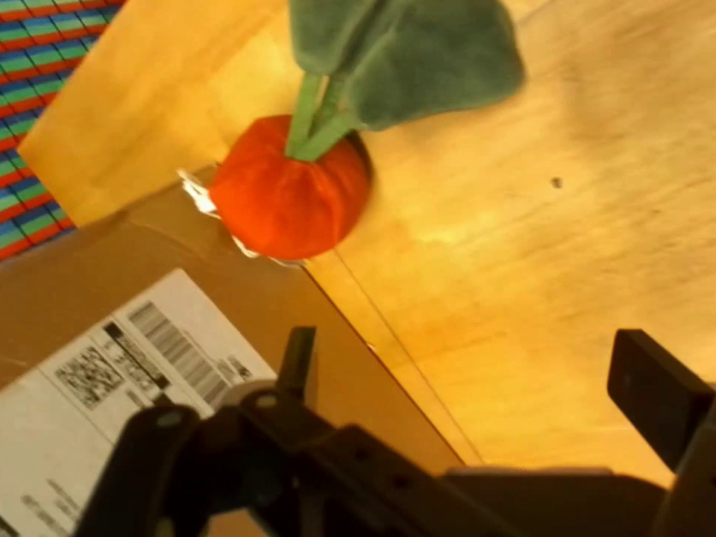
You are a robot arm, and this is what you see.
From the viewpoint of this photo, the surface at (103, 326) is 27.0 cm away.
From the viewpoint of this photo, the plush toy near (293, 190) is 27.8 cm away.
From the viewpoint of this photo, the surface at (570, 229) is 28.7 cm away.
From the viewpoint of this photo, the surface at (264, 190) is 27.6 cm away.
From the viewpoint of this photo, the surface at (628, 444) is 33.4 cm away.
